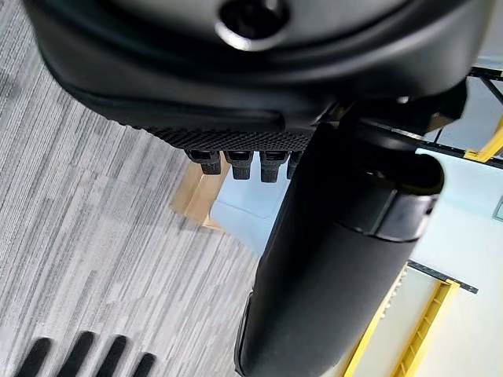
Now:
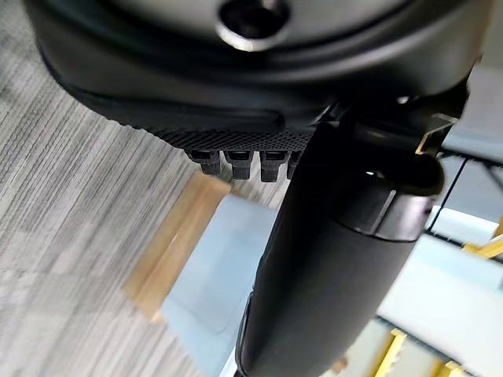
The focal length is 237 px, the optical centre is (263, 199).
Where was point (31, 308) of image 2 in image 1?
[104, 211]
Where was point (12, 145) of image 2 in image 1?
hidden
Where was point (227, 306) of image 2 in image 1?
hidden
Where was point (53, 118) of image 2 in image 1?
hidden
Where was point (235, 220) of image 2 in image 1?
hidden
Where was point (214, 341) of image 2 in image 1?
hidden
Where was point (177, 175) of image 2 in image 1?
hidden
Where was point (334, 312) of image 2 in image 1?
on the gripper
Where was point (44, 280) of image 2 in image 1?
[113, 185]
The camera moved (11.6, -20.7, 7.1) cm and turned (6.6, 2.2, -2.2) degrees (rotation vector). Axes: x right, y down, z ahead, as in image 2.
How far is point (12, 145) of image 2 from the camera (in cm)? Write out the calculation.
Same point in image 1: hidden, so can't triangulate
Depth ≈ 50.5 cm
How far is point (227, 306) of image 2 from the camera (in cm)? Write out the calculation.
Same point in image 1: hidden, so can't triangulate
Depth ≈ 60.7 cm
